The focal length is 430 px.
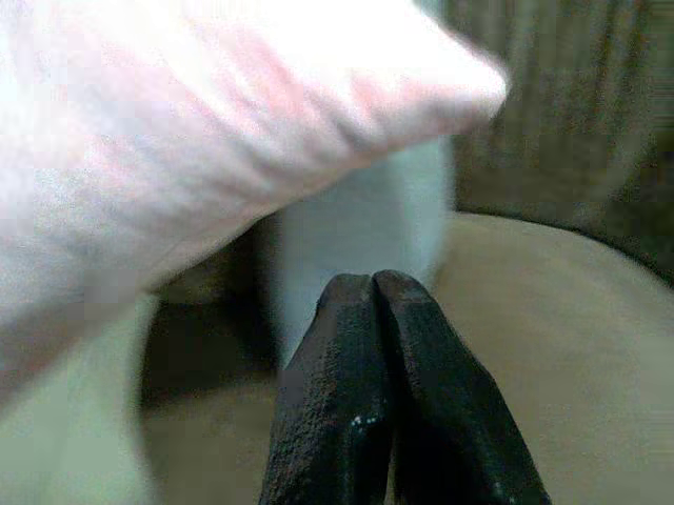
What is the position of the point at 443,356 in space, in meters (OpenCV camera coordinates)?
(0.016, 0.017, 0.067)

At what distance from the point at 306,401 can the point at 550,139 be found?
0.543 metres

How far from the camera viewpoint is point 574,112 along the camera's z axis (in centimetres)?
49.0

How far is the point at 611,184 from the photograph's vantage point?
20.44 inches

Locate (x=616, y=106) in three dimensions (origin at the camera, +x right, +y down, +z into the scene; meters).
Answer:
(0.305, -0.157, 0.468)

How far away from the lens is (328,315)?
0.074 metres

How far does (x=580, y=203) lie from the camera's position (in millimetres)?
544

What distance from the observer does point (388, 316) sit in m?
0.077

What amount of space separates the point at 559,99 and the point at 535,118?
0.103 ft

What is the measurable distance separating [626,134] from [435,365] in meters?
0.554

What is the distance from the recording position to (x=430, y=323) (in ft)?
0.240

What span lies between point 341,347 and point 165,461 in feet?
1.224

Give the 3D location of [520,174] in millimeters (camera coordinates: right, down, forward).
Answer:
(230, -95, 540)

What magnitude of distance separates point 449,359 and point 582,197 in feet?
1.842

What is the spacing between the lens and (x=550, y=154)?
0.522m

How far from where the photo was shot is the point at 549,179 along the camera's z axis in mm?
538

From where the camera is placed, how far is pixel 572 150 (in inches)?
20.27
